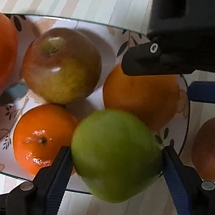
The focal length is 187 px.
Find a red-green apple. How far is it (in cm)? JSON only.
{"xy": [61, 65], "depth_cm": 12.4}
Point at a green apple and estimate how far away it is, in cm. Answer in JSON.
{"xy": [115, 155], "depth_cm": 9.2}
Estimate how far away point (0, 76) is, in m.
0.130
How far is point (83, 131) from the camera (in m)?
0.100
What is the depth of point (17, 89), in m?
0.172
